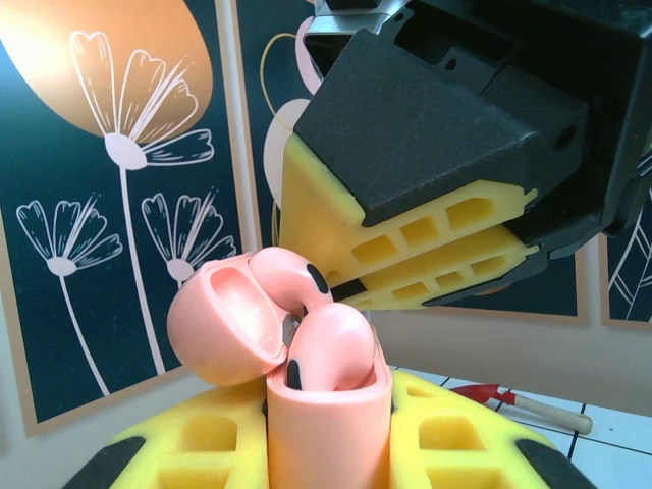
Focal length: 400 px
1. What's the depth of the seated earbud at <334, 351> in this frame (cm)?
7.2 cm
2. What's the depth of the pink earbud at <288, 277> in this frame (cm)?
8.2 cm
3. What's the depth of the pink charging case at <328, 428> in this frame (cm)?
6.0 cm
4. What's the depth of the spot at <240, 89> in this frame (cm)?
65.8 cm
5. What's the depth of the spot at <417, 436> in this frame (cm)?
6.6 cm
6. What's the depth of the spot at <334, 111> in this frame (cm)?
9.7 cm
